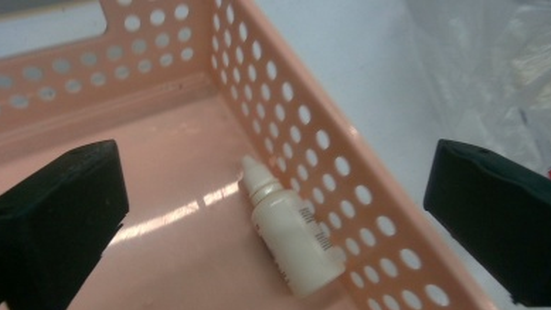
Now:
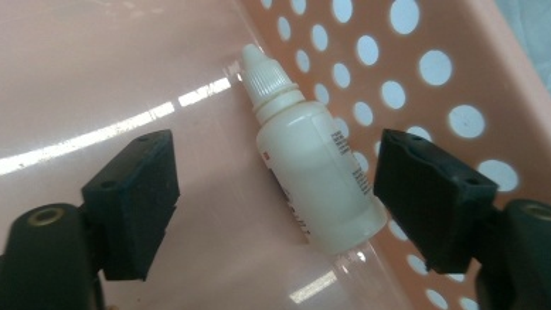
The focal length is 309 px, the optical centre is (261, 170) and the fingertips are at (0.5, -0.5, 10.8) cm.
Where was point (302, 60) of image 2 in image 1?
[281, 164]
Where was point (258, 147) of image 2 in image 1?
[253, 222]
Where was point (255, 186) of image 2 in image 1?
[252, 251]
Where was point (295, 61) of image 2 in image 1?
[277, 165]
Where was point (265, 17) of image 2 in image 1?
[257, 139]
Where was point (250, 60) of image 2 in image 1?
[247, 164]
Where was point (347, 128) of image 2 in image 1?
[313, 206]
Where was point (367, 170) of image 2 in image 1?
[329, 234]
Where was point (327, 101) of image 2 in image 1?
[299, 189]
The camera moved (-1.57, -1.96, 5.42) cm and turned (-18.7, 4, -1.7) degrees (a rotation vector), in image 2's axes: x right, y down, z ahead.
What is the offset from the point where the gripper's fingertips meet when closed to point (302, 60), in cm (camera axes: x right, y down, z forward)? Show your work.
Same point in image 1: (281, 164)
Lens distortion: small
Corrected for the turn = (281, 164) rotated by (18.7, -4, 1.7) degrees = (262, 59)
Parallax in x = 262 - 302 = -40 px
Pixels from centre = 262 - 261 = 1 px
Depth = (focal length * move right - pixels from centre * move ahead) / parallax = (309 * (-1.57) - 1 * 5.42) / (-40) = (-485.13 - 5.42) / (-40) = -490.55 / (-40) = 12.3 cm
Right of the camera = (x - centre x) * depth / focal length = (302 - 261) * 12.3 / 309 = 1.6 cm
Down from the camera = (y - centre y) * depth / focal length = (60 - 170) * 12.3 / 309 = -4.4 cm
From the fingertips = (right, down, depth) - fingertips = (1.6, -4.4, 12.3) - (0.5, -0.5, 10.8) = (1.1, -3.9, 1.5) cm
Between the fingers? no
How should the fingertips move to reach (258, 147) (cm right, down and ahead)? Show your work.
Same point in image 1: (253, 222)
Lens distortion: small
Corrected for the turn = (253, 222) rotated by (18.7, -4, 1.7) degrees = (231, 120)
Parallax in x = 231 - 258 = -27 px
Pixels from centre = 231 - 261 = -30 px
Depth = (focal length * move right - pixels from centre * move ahead) / parallax = (309 * (-1.57) - (-30) * 5.42) / (-27) = (-485.13 - (-162.6)) / (-27) = -322.53 / (-27) = 11.9 cm
Right of the camera = (x - centre x) * depth / focal length = (258 - 261) * 11.9 / 309 = -0.1 cm
Down from the camera = (y - centre y) * depth / focal length = (147 - 170) * 11.9 / 309 = -0.9 cm
From the fingertips = (right, down, depth) - fingertips = (-0.1, -0.9, 11.9) - (0.5, -0.5, 10.8) = (-0.6, -0.4, 1.1) cm
Between the fingers? maybe
